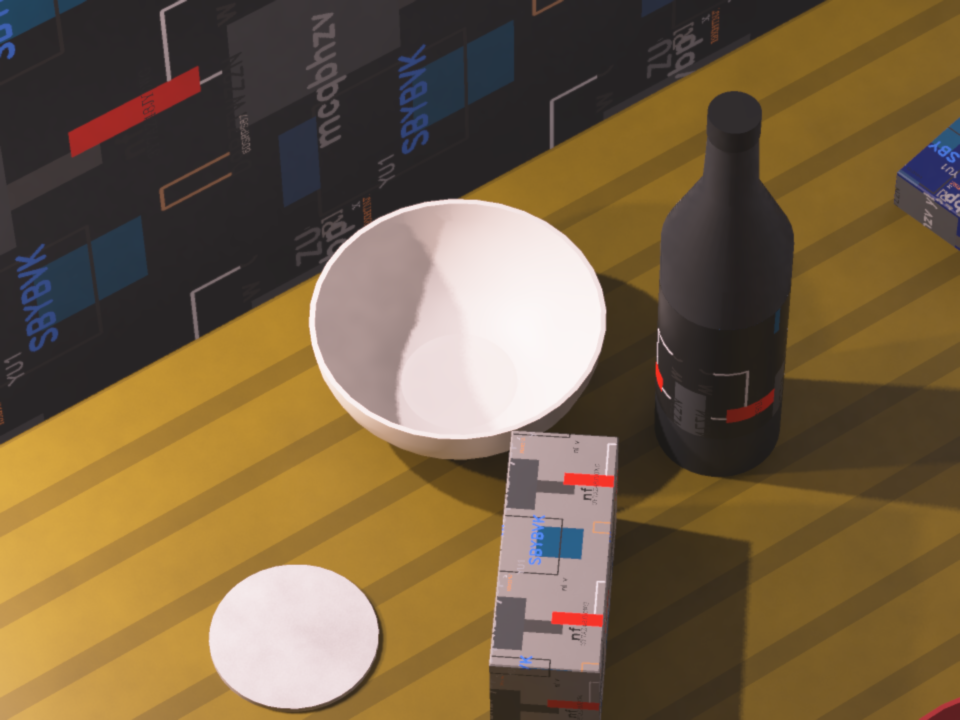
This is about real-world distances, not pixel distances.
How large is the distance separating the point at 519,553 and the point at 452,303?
247mm

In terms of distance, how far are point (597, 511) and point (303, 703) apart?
20.4 cm

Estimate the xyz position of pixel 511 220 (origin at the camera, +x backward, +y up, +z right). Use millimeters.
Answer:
(-2682, 85, 19)

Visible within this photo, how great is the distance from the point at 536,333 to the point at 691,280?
216mm

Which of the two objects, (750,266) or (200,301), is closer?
(750,266)

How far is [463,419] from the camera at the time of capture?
266.8 centimetres

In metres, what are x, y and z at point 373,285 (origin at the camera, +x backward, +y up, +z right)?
(-2.692, 0.045, -0.065)

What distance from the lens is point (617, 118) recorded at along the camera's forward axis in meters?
2.81

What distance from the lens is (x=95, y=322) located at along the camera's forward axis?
10.155 feet

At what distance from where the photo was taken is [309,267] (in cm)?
320.5

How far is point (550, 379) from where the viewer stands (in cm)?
267.4

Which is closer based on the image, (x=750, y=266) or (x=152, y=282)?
(x=750, y=266)

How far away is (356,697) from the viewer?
2.56 metres

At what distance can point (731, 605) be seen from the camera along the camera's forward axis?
8.509 feet

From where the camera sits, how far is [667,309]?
8.342 ft

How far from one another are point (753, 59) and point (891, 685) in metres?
0.47

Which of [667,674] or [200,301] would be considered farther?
[200,301]
